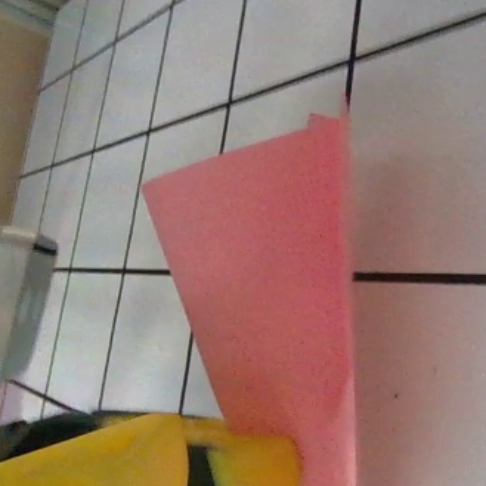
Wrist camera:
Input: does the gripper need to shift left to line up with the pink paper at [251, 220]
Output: yes
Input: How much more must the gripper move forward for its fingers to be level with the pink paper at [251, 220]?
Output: around 0.099 m
